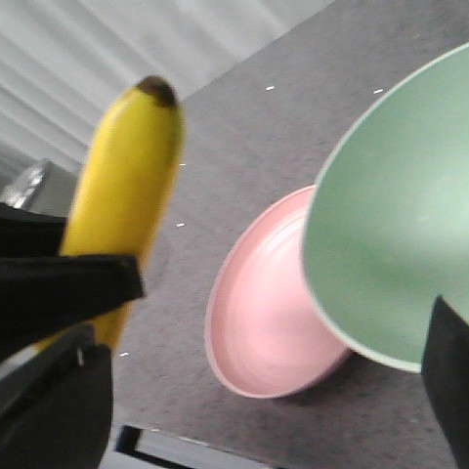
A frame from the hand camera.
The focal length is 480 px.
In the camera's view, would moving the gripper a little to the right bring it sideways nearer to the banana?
no
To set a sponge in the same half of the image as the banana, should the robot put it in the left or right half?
left
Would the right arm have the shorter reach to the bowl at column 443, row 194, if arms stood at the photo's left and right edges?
yes
